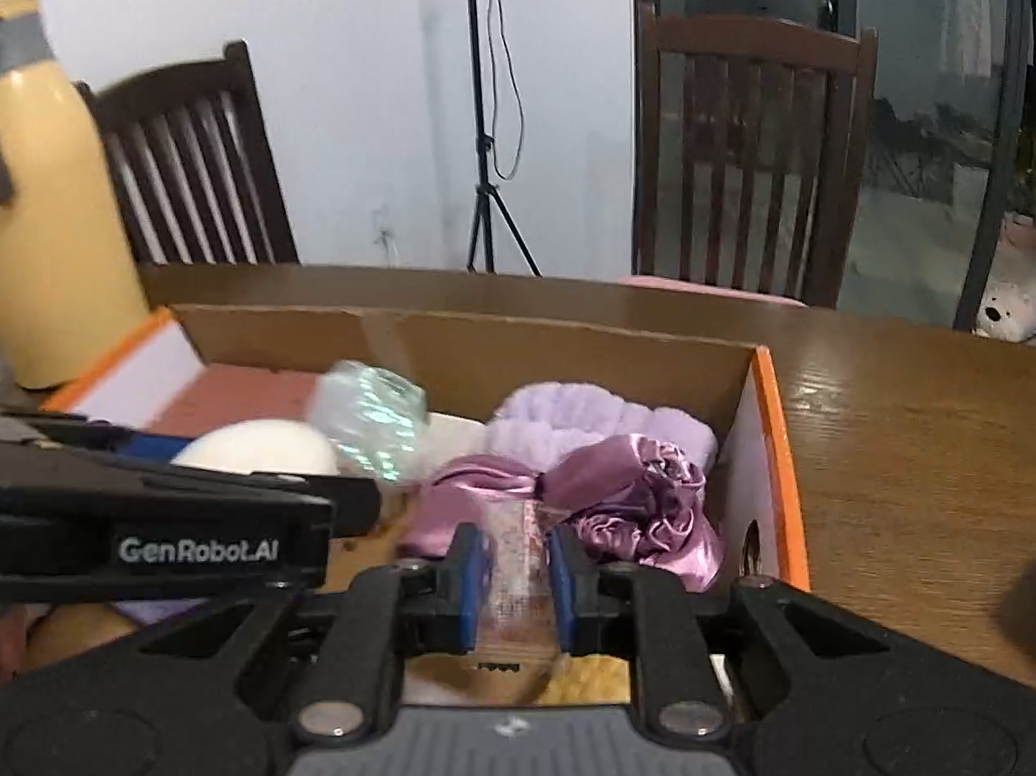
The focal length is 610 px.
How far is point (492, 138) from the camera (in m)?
1.58
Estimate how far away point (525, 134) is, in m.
1.65
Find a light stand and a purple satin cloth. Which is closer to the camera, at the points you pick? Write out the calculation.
Light stand: at (487, 192), depth ~ 162.0 cm
Purple satin cloth: at (628, 493), depth ~ 19.8 cm
Comparison: 19.8 < 162.0
Closer: purple satin cloth
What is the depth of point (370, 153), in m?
1.42
